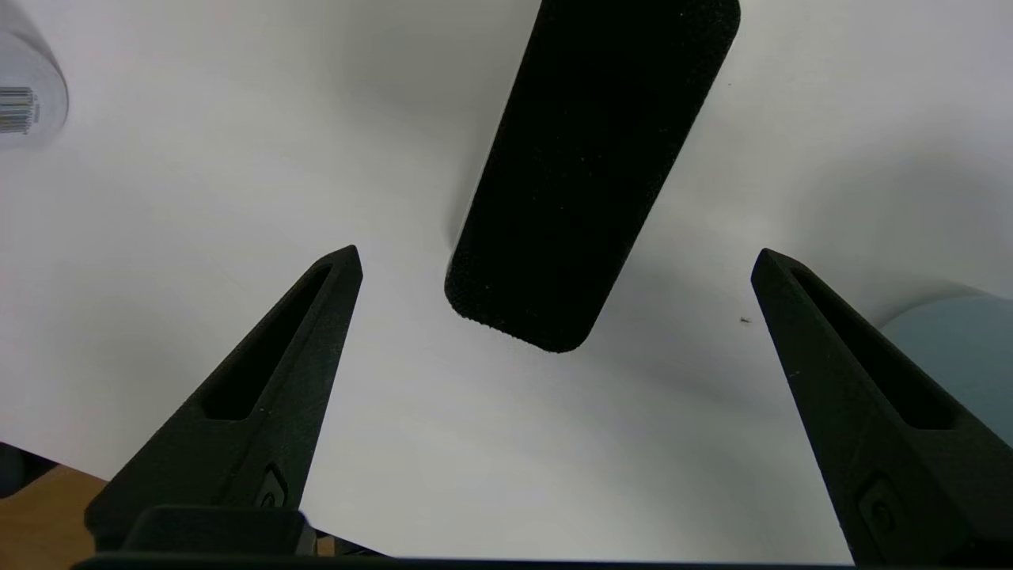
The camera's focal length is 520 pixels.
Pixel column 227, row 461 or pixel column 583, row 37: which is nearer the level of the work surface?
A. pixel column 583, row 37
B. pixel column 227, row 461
A.
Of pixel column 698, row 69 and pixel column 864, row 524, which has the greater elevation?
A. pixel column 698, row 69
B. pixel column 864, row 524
B.
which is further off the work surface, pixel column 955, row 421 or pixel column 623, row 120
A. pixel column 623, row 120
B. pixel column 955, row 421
B.
